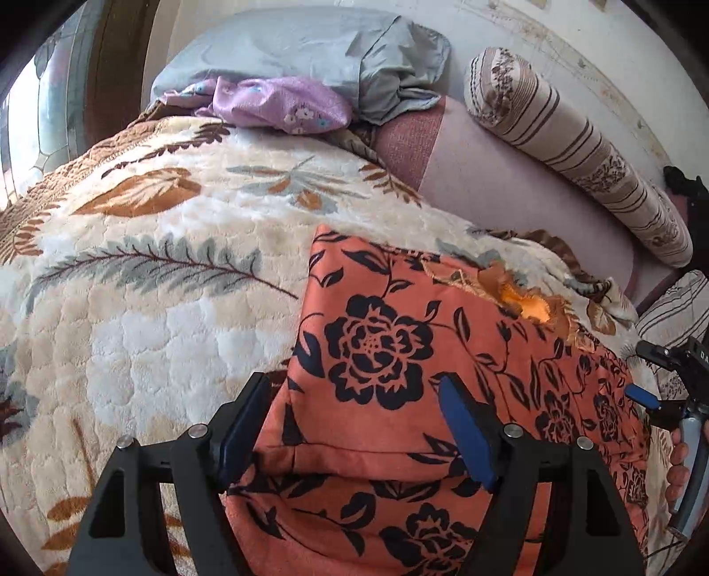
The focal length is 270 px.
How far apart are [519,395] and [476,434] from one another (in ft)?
0.42

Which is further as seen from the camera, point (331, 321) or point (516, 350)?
point (516, 350)

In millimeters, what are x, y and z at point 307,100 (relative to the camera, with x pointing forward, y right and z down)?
(321, -68, -305)

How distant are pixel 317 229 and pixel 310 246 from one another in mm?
17

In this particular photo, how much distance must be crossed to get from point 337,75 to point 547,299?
1.516 ft

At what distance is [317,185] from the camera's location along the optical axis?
31.7 centimetres

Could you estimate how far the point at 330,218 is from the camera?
263 millimetres

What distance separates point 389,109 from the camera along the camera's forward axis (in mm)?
382

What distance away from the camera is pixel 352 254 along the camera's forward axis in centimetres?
20.4

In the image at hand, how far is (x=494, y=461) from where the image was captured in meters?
0.06

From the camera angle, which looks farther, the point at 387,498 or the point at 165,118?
the point at 165,118

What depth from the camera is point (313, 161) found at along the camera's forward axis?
349 millimetres

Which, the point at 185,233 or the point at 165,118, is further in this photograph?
the point at 165,118

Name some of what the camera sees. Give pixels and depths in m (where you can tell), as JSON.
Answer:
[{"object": "purple floral cloth", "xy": [284, 107], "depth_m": 0.303}, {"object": "cream leaf-patterned blanket", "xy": [146, 310], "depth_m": 0.141}, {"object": "striped bolster", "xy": [581, 155]}, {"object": "pink sheet", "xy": [488, 177], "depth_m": 0.398}, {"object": "grey pillow", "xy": [310, 49]}]

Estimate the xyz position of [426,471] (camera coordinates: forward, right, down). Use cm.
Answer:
(11.2, 3.6, 8.2)

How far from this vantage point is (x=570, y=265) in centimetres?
39.9

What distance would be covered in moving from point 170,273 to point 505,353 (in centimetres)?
26.3

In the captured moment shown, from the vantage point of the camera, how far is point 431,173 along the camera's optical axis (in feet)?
1.35
